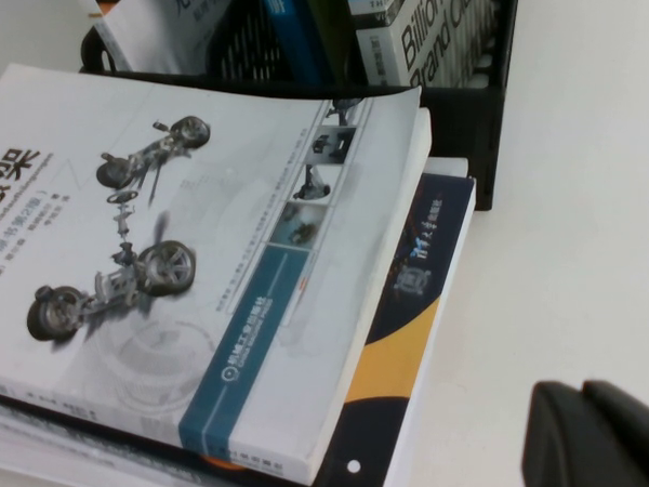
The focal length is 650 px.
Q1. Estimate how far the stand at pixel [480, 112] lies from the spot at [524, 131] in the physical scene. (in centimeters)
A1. 10.9cm.

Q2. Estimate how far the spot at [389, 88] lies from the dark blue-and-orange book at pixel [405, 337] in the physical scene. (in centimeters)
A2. 13.6cm.

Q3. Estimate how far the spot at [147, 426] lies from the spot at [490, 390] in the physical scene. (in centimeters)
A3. 17.0cm.

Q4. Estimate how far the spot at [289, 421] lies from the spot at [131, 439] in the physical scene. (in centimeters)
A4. 6.9cm.

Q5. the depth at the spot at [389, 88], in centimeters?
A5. 33.8cm.

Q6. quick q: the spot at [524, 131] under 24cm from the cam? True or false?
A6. False.

